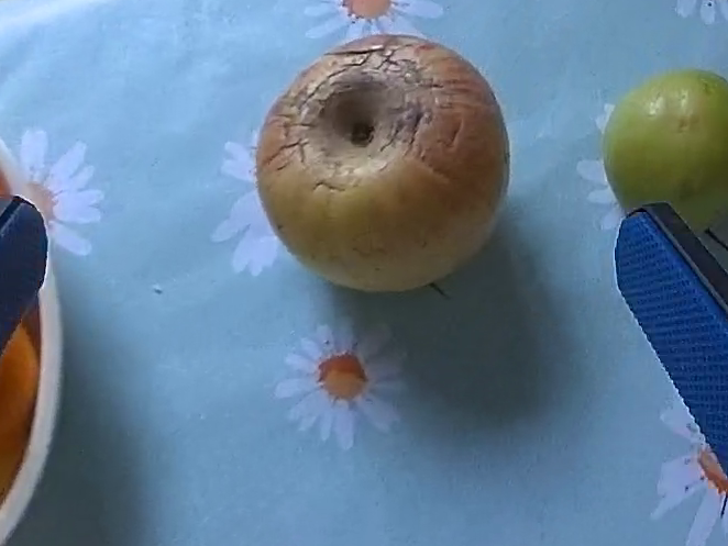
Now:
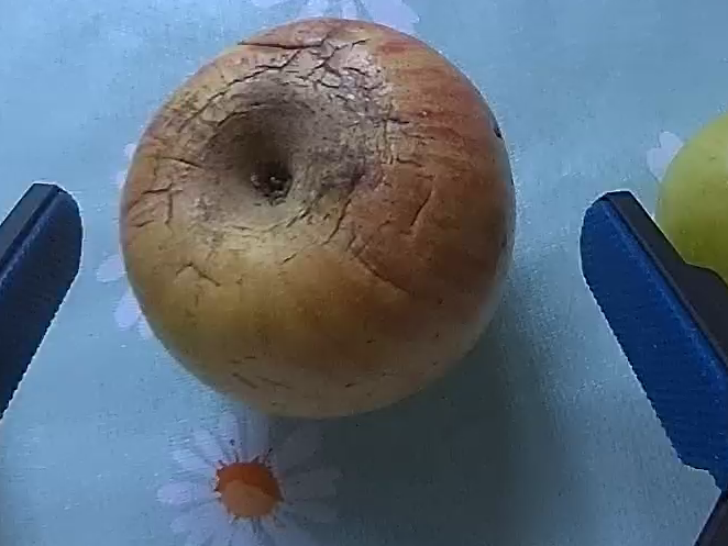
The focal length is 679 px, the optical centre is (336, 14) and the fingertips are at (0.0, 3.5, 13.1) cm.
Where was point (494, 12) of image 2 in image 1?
[481, 29]
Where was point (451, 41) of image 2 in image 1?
[452, 52]
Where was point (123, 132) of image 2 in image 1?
[222, 132]
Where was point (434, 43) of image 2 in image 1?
[449, 45]
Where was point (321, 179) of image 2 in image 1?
[396, 122]
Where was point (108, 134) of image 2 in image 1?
[210, 135]
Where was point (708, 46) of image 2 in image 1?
[636, 42]
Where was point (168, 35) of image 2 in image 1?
[248, 62]
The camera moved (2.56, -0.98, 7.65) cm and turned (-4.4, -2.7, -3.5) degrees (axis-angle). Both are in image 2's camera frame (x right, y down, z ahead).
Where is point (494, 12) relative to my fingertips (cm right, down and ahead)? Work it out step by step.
Same point in image 1: (481, 29)
Lens distortion: small
Corrected for the turn = (481, 29) rotated by (4.4, 2.7, 3.5) degrees = (515, -13)
Disparity in y = -13 - 12 = -25 px
Pixels from centre = -13 - 14 = -27 px
Depth = (focal length * move down - pixels from centre * move ahead) / disparity = (679 * (-0.98) - (-27) * 7.65) / (-25) = (-665.42 - (-206.55)) / (-25) = -458.87 / (-25) = 18.4 cm
Right of the camera = (x - centre x) * depth / focal length = (494 - 336) * 18.4 / 679 = 4.3 cm
Down from the camera = (y - centre y) * depth / focal length = (12 - 14) * 18.4 / 679 = -0.1 cm
From the fingertips = (right, down, depth) - fingertips = (4.3, -0.1, 18.4) - (0.0, 3.5, 13.1) = (4.3, -3.6, 5.3) cm
Is that point where the fingertips would close? no
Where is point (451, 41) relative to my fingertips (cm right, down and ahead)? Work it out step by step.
Same point in image 1: (452, 52)
Lens distortion: small
Corrected for the turn = (452, 52) rotated by (4.4, 2.7, 3.5) degrees = (484, 8)
Disparity in x = 484 - 451 = 33 px
Pixels from centre = 484 - 336 = 148 px
Depth = (focal length * move right - pixels from centre * move ahead) / disparity = (679 * 2.56 - 148 * 7.65) / 33 = (1738.24 - 1132.2) / 33 = 606.04 / 33 = 18.4 cm
Right of the camera = (x - centre x) * depth / focal length = (451 - 336) * 18.4 / 679 = 3.1 cm
Down from the camera = (y - centre y) * depth / focal length = (41 - 14) * 18.4 / 679 = 0.7 cm
From the fingertips = (right, down, depth) - fingertips = (3.1, 0.7, 18.4) - (0.0, 3.5, 13.1) = (3.1, -2.8, 5.3) cm
Is that point where the fingertips would close? no
